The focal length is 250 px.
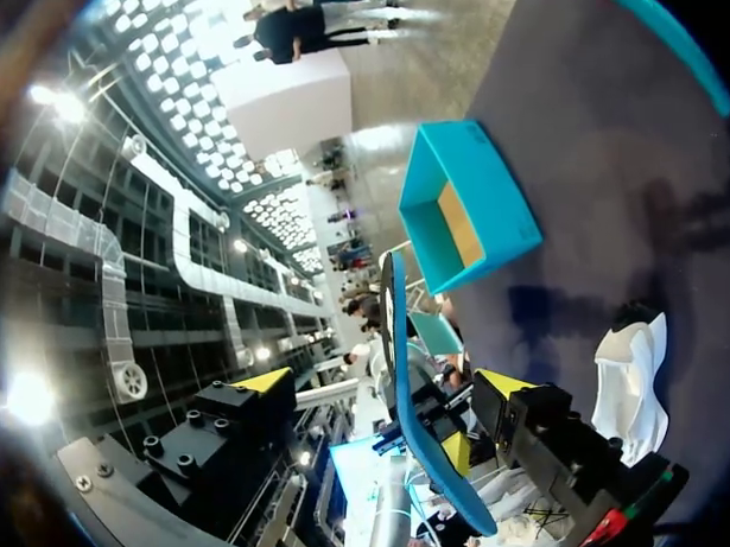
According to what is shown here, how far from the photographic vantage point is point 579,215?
0.265 meters

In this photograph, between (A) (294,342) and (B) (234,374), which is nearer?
(B) (234,374)

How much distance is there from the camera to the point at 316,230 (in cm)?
767.6

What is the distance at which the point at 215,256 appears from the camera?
20.363 feet

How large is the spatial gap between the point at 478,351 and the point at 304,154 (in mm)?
7697

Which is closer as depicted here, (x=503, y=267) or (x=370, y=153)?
(x=503, y=267)

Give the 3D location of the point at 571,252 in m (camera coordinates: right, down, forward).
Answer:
(0.333, -0.039, 0.304)

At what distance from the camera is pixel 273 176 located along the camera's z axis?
23.293 feet

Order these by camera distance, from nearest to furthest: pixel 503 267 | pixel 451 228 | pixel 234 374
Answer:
pixel 503 267
pixel 451 228
pixel 234 374

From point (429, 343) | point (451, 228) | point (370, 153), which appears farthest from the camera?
point (370, 153)

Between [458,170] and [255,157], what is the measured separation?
21.443ft

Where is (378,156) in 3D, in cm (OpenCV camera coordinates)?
(20.3, -209.4, 410.7)

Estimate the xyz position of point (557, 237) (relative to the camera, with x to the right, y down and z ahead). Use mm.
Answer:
(324, -64, 330)

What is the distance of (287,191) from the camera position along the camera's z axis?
7527 millimetres

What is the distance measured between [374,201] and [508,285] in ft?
16.497

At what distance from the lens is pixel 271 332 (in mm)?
7475

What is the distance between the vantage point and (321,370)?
7.737 metres

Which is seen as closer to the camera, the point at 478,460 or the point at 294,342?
the point at 478,460

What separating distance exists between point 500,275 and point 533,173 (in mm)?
282

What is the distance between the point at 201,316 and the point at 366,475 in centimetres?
537.3

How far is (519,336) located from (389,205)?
4.054 metres

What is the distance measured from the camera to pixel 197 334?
16.010ft

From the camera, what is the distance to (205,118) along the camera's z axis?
448.5 cm
